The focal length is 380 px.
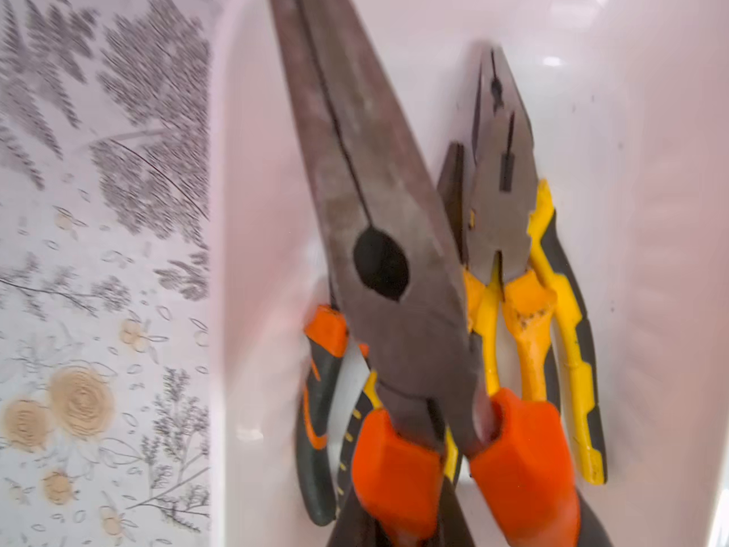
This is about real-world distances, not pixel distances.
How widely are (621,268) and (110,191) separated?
0.24 meters

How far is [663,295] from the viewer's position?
14.1cm

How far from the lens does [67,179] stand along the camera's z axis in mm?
212

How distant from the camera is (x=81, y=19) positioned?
0.20m

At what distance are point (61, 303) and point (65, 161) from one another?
2.72 inches

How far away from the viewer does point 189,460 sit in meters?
0.22

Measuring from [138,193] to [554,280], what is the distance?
0.647ft

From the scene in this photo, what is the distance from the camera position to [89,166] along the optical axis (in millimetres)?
208

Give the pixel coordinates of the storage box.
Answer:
(708,214)

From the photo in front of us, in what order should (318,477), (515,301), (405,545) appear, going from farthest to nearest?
(318,477), (515,301), (405,545)

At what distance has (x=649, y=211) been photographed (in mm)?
139

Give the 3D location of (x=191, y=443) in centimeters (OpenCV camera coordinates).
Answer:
(-8.9, 8.4, 21.6)

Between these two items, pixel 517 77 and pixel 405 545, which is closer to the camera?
pixel 405 545

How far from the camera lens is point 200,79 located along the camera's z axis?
0.19 meters

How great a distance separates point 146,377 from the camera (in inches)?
8.56

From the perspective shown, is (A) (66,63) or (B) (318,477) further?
(A) (66,63)

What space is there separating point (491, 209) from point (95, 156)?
194 mm

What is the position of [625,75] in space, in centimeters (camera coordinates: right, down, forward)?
(10.0, -7.1, 13.4)
